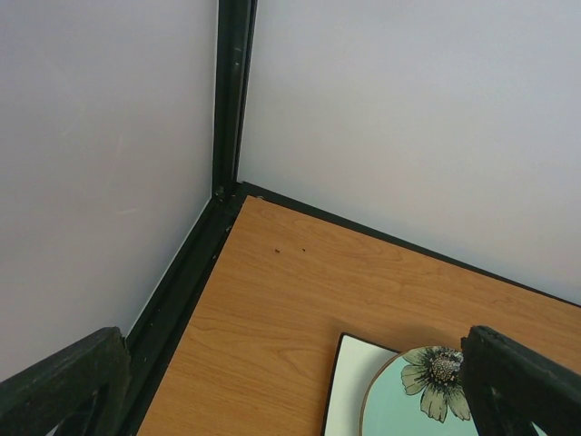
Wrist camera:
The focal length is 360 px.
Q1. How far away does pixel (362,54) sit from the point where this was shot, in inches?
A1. ~14.2 in.

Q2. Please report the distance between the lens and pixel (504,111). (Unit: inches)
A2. ~14.2 in.

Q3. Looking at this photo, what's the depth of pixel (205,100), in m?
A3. ~0.397 m.

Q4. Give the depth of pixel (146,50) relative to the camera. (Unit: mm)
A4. ~253 mm.

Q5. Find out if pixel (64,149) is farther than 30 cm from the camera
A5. No.

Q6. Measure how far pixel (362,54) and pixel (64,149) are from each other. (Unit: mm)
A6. ~289 mm.

